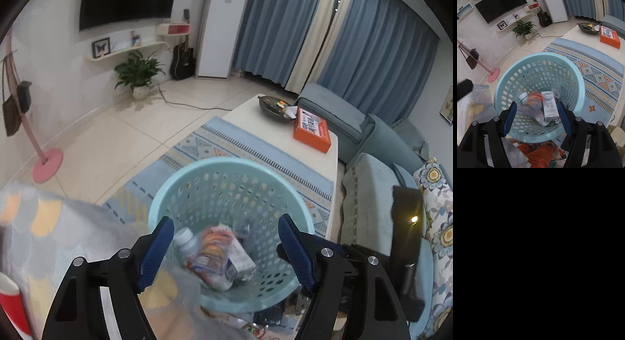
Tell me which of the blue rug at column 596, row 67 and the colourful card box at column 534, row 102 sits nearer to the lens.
colourful card box
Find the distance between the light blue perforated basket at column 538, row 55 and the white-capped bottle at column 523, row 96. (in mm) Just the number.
170
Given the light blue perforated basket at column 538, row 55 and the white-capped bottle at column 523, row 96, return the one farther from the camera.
white-capped bottle
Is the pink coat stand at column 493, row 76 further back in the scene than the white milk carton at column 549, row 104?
yes
